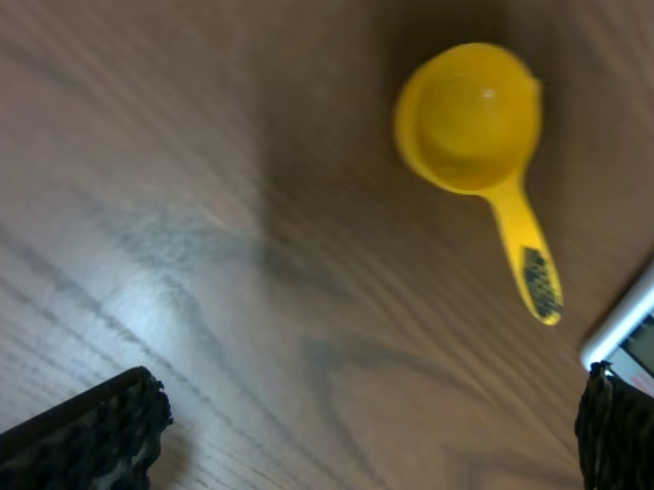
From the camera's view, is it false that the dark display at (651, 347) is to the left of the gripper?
yes
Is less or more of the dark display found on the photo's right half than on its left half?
more
